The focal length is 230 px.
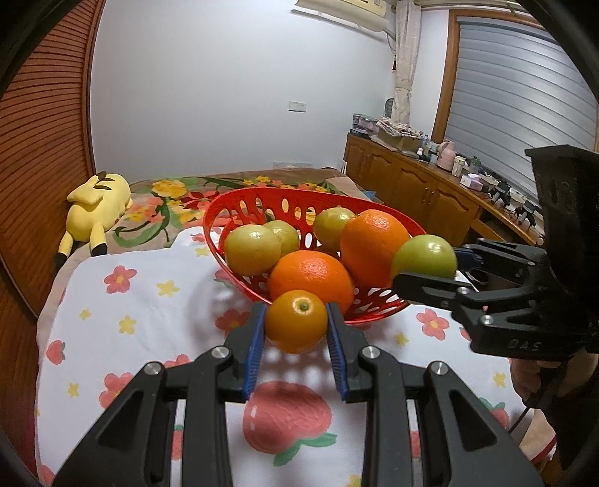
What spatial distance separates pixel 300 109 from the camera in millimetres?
1869

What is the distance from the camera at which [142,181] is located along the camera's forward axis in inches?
42.28

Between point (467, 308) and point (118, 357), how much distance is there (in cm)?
30.3

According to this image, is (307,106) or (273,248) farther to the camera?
(307,106)

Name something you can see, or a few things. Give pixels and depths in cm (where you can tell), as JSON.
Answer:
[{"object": "red basket", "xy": [247, 199], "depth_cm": 29.3}, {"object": "wooden cabinet", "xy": [412, 184], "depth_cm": 153.6}, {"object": "small orange fruit", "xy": [297, 321], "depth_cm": 10.0}, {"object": "yellow plush toy", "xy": [97, 210]}]

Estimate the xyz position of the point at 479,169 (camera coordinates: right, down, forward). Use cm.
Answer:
(135.7, -59.1, 124.4)

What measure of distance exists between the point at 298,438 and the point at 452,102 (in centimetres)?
234.0

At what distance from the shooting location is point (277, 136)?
77.45 inches

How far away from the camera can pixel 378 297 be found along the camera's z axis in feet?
0.799

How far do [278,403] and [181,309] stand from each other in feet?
0.499

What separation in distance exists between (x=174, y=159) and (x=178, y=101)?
53.3cm

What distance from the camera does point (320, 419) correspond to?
16.5 cm

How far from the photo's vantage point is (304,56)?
152.5 centimetres

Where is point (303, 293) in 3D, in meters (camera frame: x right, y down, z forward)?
(0.003, 0.022, 0.112)

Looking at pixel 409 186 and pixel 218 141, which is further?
pixel 218 141

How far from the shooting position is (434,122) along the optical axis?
156.4cm

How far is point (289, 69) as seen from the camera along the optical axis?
1579mm

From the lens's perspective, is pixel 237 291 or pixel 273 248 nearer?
pixel 273 248
